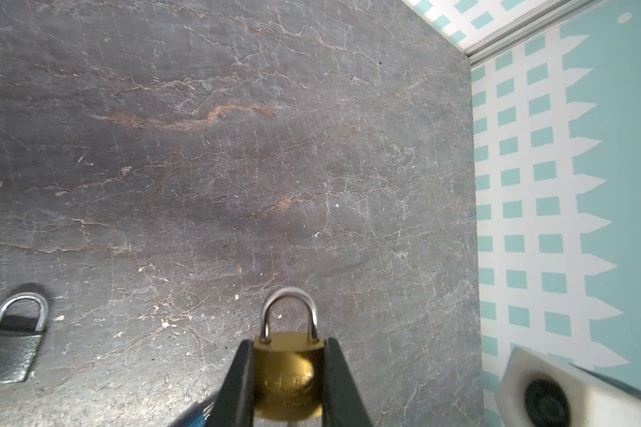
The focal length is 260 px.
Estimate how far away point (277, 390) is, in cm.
7.2
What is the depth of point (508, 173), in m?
0.514
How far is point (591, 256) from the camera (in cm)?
40.1
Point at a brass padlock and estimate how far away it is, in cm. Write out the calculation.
Pixel: (288, 354)
Endpoints: (254, 354), (323, 354)
Size in the image = 323 - 254 = 69 px
Actual size ≈ 2.2 cm
Depth = focal length × actual size / size in the image = 260 × 2.2 / 69 = 8.3 cm
